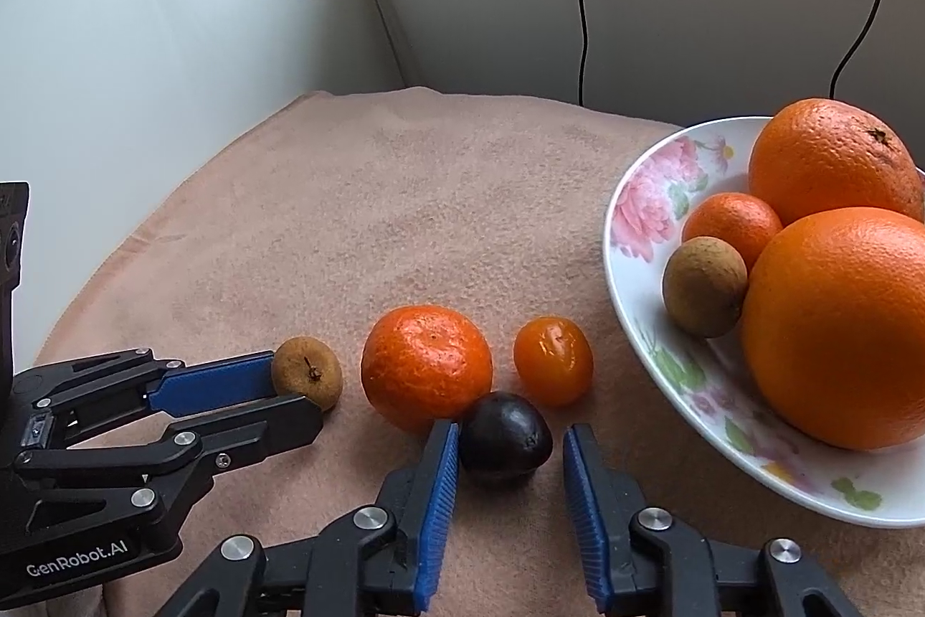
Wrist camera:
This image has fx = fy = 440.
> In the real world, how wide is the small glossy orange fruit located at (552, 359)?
about 0.023 meters
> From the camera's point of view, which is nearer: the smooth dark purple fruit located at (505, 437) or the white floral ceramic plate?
the smooth dark purple fruit
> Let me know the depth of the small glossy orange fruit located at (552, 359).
about 0.126 meters
